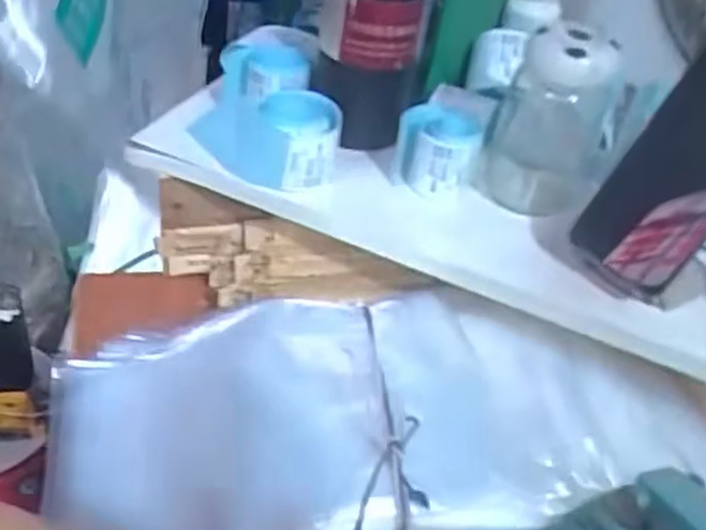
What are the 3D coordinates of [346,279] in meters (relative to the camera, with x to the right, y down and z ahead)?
(-0.007, 0.013, 0.644)

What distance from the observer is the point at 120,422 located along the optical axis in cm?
53.4

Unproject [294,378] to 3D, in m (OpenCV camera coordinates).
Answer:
(-0.043, 0.082, 0.542)

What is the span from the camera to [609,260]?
1.779 feet

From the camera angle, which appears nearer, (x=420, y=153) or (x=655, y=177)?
(x=655, y=177)

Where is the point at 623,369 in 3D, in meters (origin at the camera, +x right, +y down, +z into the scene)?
(0.195, 0.077, 0.567)

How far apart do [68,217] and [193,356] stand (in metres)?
0.749

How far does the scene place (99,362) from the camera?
0.581 meters

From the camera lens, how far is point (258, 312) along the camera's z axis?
1.921 feet

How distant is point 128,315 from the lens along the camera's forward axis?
69.4 centimetres

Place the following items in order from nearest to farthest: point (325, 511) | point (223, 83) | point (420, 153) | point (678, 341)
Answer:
point (325, 511)
point (678, 341)
point (420, 153)
point (223, 83)

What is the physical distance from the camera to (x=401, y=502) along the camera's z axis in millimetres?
489

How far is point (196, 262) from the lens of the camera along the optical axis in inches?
26.67

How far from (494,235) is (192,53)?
69.6cm

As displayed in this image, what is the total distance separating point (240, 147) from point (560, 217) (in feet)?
0.844

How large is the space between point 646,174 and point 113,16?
69.8 cm

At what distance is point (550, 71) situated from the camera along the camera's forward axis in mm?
552

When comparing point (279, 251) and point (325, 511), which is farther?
point (279, 251)

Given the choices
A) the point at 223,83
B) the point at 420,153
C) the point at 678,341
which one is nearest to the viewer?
the point at 678,341

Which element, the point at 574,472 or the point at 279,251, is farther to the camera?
the point at 279,251

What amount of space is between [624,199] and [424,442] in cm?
21.4

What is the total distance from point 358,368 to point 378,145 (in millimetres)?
210

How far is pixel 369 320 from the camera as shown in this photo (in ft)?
1.937
